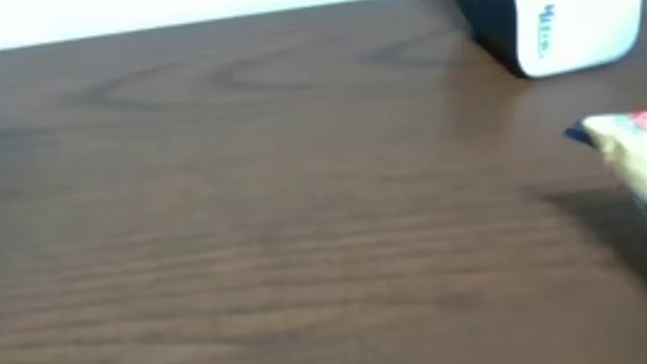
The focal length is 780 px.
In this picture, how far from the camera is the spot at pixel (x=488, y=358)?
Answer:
30.8 cm
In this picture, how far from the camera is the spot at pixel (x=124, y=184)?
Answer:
42.5 cm
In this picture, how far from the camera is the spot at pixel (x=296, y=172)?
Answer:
42.5 cm
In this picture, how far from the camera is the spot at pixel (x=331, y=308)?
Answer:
33.6 cm
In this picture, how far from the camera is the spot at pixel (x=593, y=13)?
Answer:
47.5 cm
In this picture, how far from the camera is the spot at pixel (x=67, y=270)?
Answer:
36.7 cm
